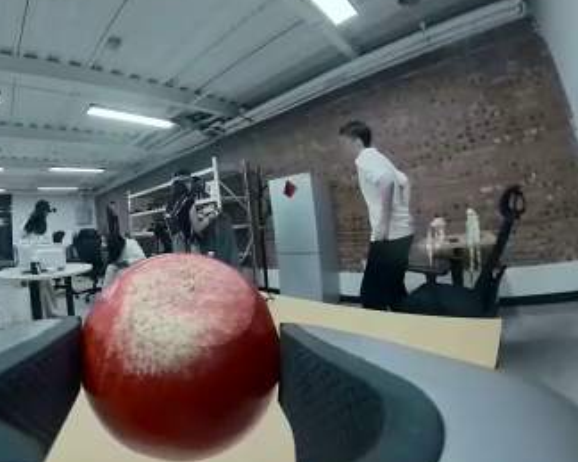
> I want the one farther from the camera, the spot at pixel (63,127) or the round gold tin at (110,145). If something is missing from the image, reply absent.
absent
> Is the apple at (182,352) nearer the camera than the spot at pixel (266,120) is? If something is missing from the image, reply absent.
Yes.
